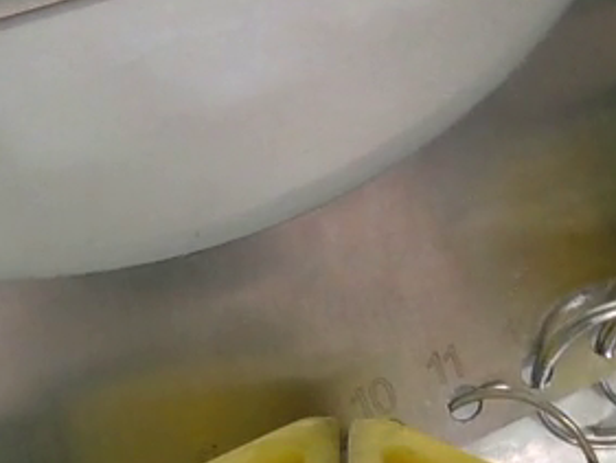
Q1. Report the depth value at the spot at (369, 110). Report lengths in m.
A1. 0.104 m

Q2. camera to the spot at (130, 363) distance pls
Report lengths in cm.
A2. 10.1 cm

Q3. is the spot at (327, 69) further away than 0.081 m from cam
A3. yes

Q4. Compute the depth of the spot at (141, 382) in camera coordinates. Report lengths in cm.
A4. 10.1 cm

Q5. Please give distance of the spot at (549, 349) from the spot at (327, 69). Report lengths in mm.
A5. 46 mm

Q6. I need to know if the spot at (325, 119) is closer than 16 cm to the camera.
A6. yes

